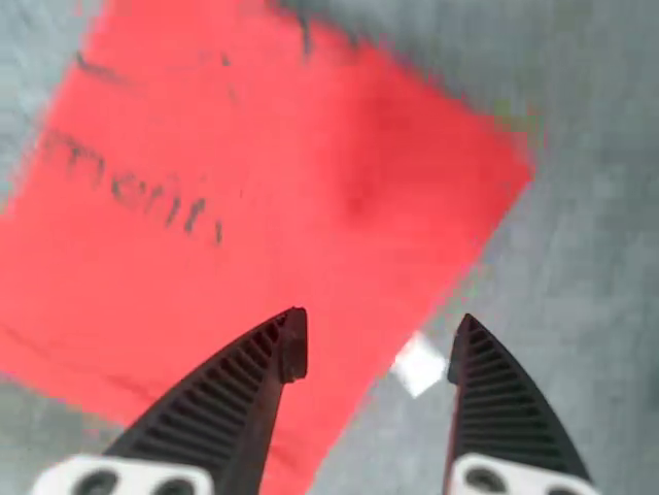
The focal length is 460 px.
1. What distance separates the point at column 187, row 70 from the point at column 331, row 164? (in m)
0.062 m.
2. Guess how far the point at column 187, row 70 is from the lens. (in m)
0.170 m.
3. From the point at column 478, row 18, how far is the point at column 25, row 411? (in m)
0.261 m.
